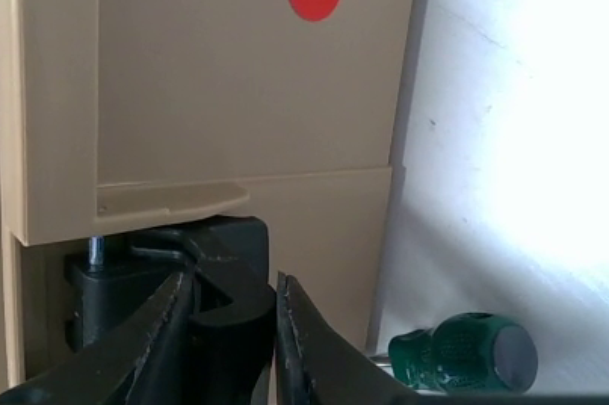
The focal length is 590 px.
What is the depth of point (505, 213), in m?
0.222
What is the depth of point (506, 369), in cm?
20.4
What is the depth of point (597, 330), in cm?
19.9
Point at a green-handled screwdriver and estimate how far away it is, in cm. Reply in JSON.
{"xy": [478, 351], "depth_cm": 20.5}
